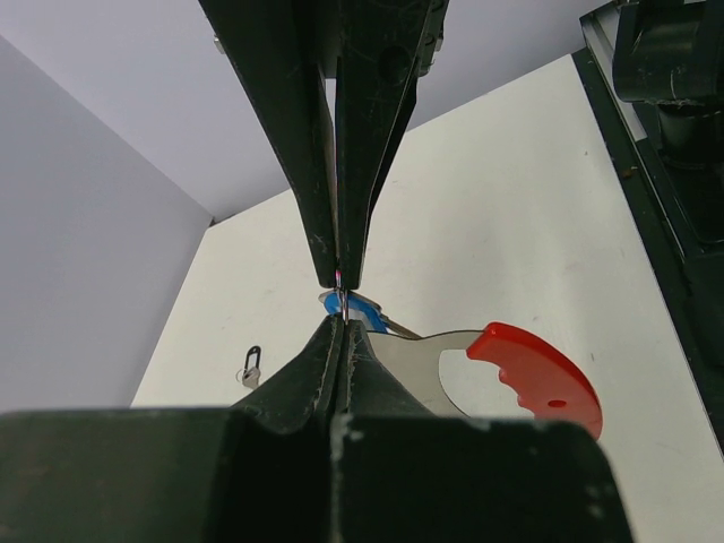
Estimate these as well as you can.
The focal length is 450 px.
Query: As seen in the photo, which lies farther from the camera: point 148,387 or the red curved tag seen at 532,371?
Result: Point 148,387
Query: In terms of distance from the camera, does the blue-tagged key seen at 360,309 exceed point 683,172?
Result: Nope
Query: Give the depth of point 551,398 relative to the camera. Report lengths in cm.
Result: Roughly 19.3 centimetres
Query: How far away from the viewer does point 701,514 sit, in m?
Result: Roughly 0.252 metres
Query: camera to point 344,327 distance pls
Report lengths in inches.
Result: Roughly 5.2 inches
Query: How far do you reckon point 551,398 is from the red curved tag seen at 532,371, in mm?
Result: Roughly 23 millimetres
